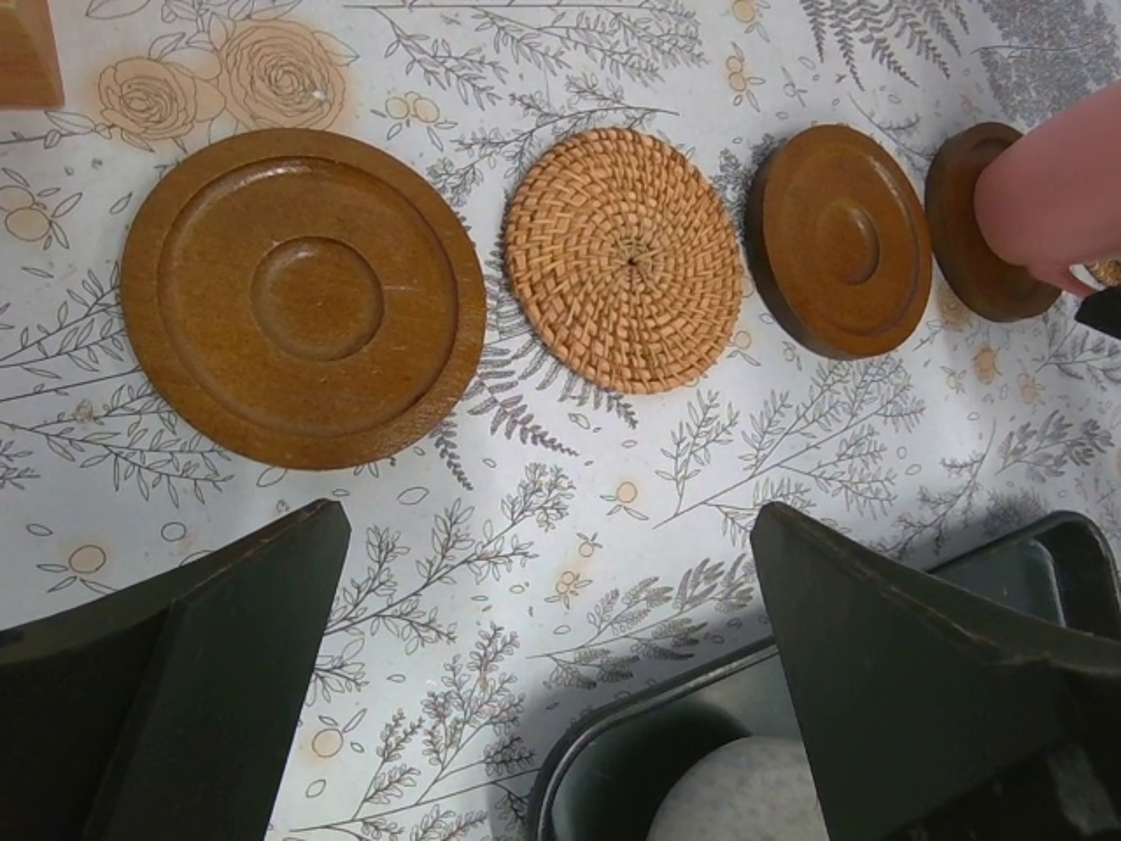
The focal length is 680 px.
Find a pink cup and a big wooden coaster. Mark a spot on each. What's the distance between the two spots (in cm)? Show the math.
Pink cup: at (1062, 186), depth ≈ 31.3 cm
Big wooden coaster: at (300, 296), depth ≈ 21.6 cm
Gap across the image ≈ 32.3 cm
Depth gap = 31.3 − 21.6 = 9.7 cm
Distance = √(gap across the image² + depth gap²) = √(32.3² + 9.7²) = 33.7 cm
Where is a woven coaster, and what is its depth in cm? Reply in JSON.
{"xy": [626, 260], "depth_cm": 26.8}
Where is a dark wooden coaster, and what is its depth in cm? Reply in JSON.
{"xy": [841, 240], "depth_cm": 31.8}
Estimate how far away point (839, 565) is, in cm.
10.6
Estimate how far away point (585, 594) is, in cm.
25.5
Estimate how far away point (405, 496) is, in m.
0.230
